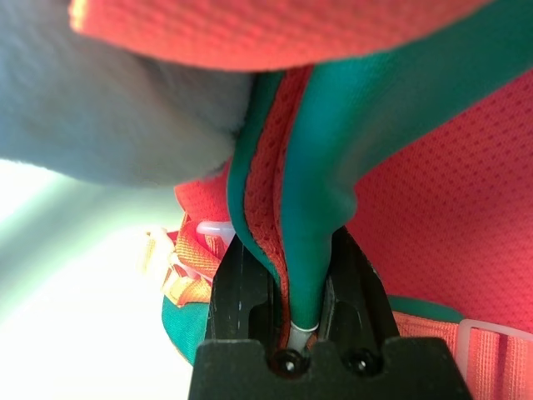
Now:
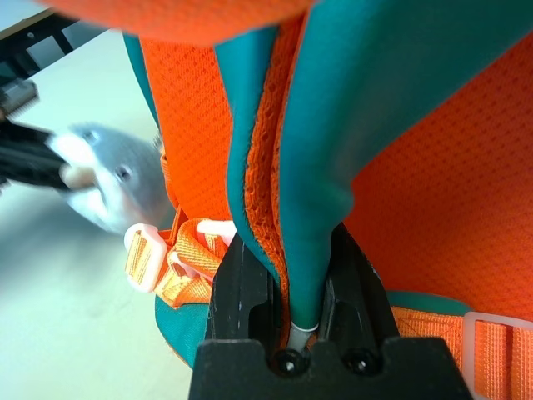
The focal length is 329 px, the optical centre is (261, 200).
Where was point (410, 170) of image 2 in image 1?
[412, 176]
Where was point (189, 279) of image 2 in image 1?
[191, 280]
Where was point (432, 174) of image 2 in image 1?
[434, 181]
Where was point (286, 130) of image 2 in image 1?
moved
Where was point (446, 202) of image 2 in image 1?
[447, 209]
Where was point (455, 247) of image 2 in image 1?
[454, 251]
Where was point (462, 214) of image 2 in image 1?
[463, 220]
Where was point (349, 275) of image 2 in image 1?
on the gripper
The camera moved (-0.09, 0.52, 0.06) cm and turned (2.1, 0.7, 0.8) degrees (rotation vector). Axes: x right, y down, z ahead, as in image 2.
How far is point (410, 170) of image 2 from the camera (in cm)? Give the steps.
Match in image 1: (412, 176)
Lens distortion: small
Corrected for the turn = (412, 176) rotated by (-2.1, -0.7, -0.8) degrees = (407, 186)
Parallax in y = 186 - 170 = 16 px
Pixels from centre = 186 - 200 = -14 px
Depth = (focal length * move down - pixels from centre * move ahead) / parallax = (329 * 0.52 - (-14) * 0.06) / 16 = (171.08 - (-0.84)) / 16 = 171.92 / 16 = 10.7 cm
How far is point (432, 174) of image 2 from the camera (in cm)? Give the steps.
Match in image 1: (434, 181)
Lens distortion: small
Corrected for the turn = (434, 181) rotated by (-2.1, -0.7, -0.8) degrees = (428, 191)
Parallax in y = 191 - 174 = 17 px
Pixels from centre = 191 - 200 = -9 px
Depth = (focal length * move down - pixels from centre * move ahead) / parallax = (329 * 0.52 - (-9) * 0.06) / 17 = (171.08 - (-0.54)) / 17 = 171.62 / 17 = 10.1 cm
